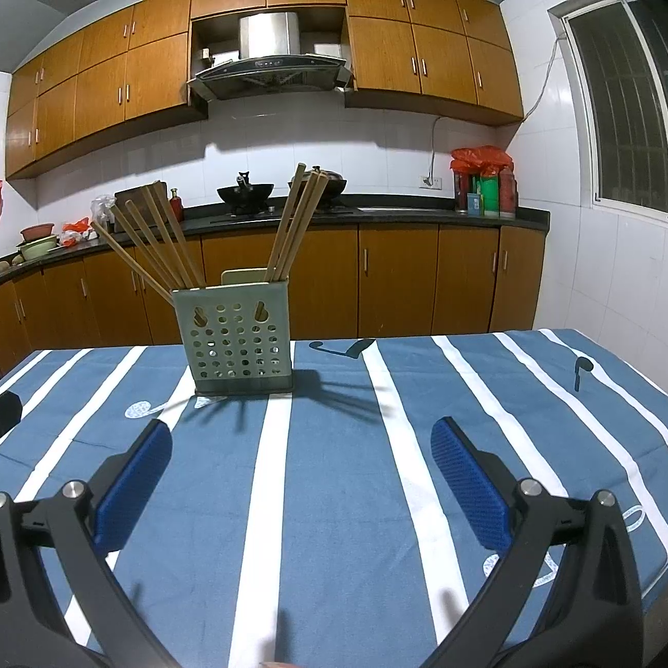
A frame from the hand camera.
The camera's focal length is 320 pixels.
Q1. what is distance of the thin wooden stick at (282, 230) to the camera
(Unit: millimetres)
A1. 289

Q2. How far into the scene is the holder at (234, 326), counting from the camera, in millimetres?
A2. 351

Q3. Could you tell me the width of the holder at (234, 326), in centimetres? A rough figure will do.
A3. 13

